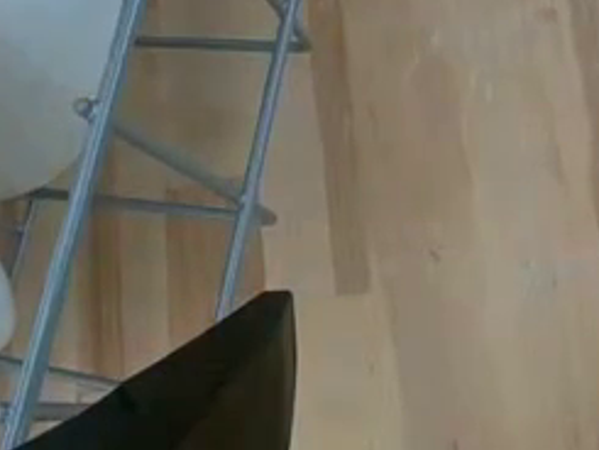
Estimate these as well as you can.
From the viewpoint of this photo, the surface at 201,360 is 3.3in away.
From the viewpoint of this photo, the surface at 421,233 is 12.1in away.
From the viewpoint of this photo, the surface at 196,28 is 14.3in away.
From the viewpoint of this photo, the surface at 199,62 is 14.1in away.
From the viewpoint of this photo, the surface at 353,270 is 12.3in away.
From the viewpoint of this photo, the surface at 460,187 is 12.0in away.
